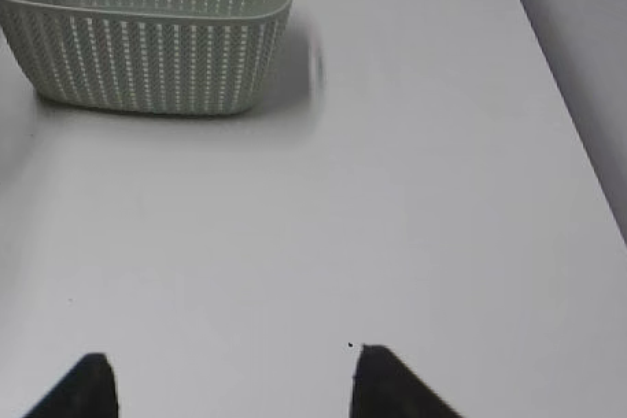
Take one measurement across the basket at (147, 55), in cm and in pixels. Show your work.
Physical size: about 18.1 cm
Opposite edges: (7, 38), (280, 38)
Size in the image = 280 - 7 = 273 px
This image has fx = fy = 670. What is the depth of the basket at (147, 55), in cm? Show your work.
Distance from the camera = focal length * physical size / size in the image = 670 * 18.1 / 273 = 44.4 cm
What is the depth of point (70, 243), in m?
0.417
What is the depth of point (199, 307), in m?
0.391
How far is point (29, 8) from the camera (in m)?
0.420
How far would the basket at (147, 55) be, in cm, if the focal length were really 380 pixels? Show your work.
Distance from the camera = focal length * physical size / size in the image = 380 * 18.1 / 273 = 25.2 cm
